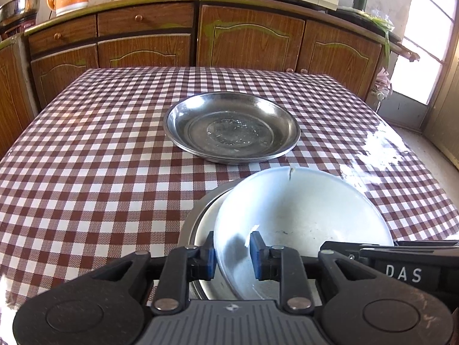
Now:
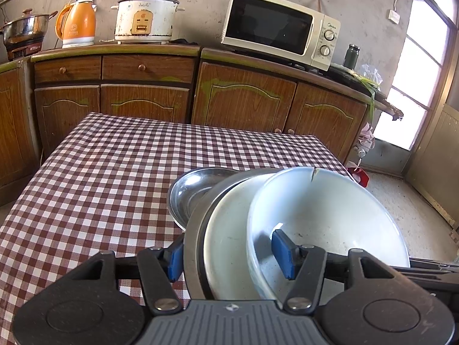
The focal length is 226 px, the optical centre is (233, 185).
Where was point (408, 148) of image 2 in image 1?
[425, 102]
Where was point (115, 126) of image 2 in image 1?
[113, 75]
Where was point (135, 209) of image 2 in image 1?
[128, 140]
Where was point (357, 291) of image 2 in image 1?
on the gripper
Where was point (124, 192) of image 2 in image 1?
[117, 126]
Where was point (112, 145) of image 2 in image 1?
[109, 90]
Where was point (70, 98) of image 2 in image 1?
[67, 61]
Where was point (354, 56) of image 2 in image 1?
[362, 0]
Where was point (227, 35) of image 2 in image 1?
out of view
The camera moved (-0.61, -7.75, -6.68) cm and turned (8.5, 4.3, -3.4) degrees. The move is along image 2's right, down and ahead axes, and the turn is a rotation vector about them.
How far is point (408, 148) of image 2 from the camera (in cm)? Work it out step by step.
In image 1: (425, 102)
Lens distortion: too large to triangulate
Depth by eye ≈ 180.7 cm
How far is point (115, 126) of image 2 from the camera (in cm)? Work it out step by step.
In image 1: (113, 75)
Lens distortion: too large to triangulate
Depth by eye ≈ 61.8 cm
